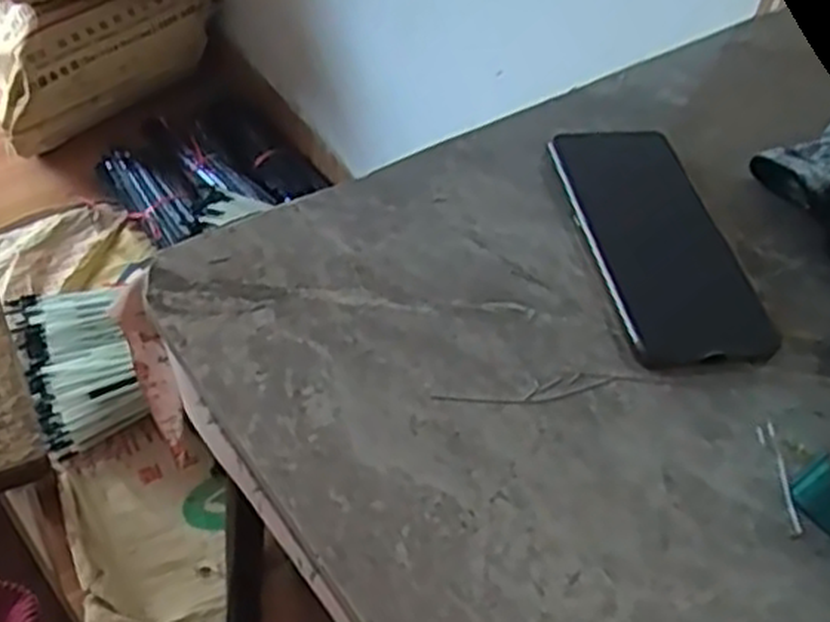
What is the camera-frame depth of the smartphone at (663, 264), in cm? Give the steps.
Opposite edges: (589, 132), (714, 359)
Actual size across the line of sight ≈ 14.3 cm
Size in pixels = √((714 - 589)² + (359 - 132)²) = 259 px
Focal length ≈ 880 px
Depth = focal length × actual size / size in pixels = 880 × 14.3 / 259 = 48.6 cm
